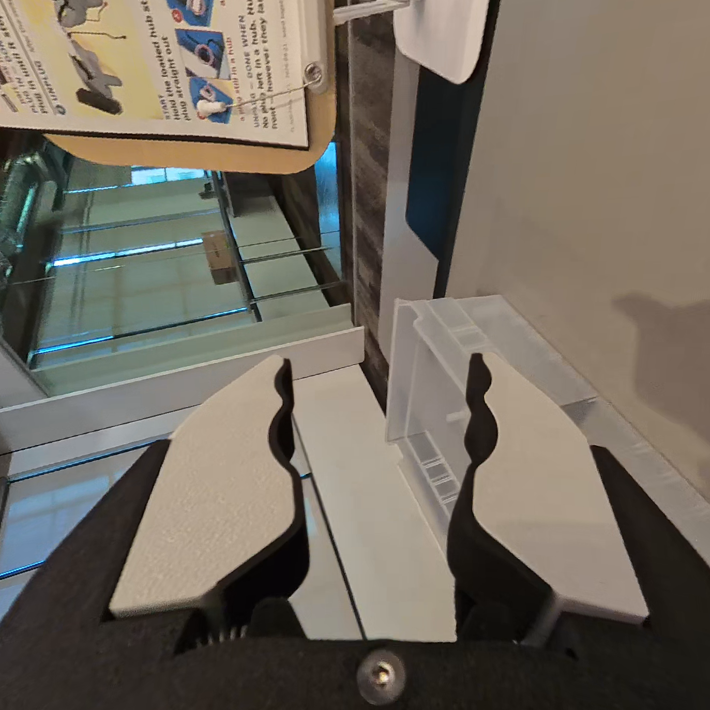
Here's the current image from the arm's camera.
**Question:** Give me the range from the camera to the point at (267,437).
Options: 9.2 cm | 20.2 cm
**Answer:** 9.2 cm

**Question:** i need the depth for the point at (179,143)
Options: 35.9 cm | 134.9 cm | 69.6 cm
**Answer:** 35.9 cm

**Question:** distance from camera to the point at (660,584)?
Options: 5.7 cm | 10.0 cm
**Answer:** 5.7 cm

**Question:** Measure the point at (301,401) to the point at (660,584), straight line.
Options: 353.0 cm | 209.6 cm | 594.5 cm
**Answer:** 353.0 cm

**Question:** Which of the point at (388,71) and the point at (616,13) is at the greater distance from the camera?
Options: the point at (388,71) | the point at (616,13)
**Answer:** the point at (388,71)

**Question:** Quick one: depth of the point at (645,567)?
Options: 3.1 cm | 0.8 cm | 6.0 cm | 1.6 cm
**Answer:** 6.0 cm

**Question:** What's the straight distance from the point at (179,143) over to the point at (267,437)?
Options: 34.4 cm | 16.1 cm
**Answer:** 34.4 cm

**Question:** Camera distance of the point at (301,401)?
Options: 698.8 cm | 497.0 cm | 353.5 cm | 982.4 cm
**Answer:** 353.5 cm

